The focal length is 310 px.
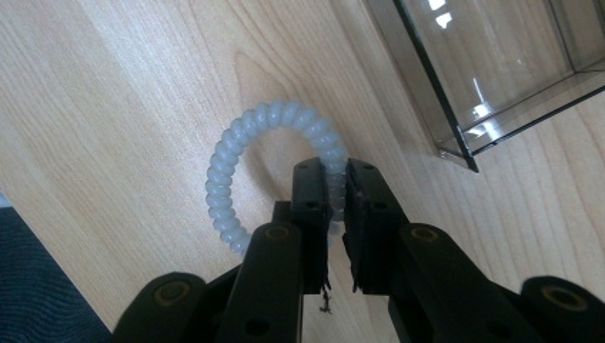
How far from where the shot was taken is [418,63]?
0.134m

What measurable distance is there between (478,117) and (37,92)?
0.636ft

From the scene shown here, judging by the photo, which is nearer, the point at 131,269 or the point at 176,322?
the point at 176,322

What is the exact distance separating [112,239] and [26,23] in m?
0.098

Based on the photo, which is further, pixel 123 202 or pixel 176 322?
pixel 123 202

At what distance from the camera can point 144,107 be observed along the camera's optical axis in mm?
135

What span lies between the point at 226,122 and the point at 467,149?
0.098 m

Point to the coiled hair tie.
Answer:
(229, 153)

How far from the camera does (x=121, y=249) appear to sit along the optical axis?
5.84 inches

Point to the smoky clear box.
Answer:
[500,65]

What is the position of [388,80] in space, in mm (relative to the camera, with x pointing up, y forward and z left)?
(40, 136, -38)

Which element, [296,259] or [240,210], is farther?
[240,210]

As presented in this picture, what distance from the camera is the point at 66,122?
0.444 feet

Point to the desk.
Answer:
(127, 86)

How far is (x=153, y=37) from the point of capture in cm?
12.9

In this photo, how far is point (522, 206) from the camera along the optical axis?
15.0 cm

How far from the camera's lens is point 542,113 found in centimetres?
14.0

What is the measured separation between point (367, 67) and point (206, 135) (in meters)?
0.077

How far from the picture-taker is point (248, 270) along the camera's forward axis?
6.0 cm

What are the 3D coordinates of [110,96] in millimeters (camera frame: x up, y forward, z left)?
(32, 134, 83)
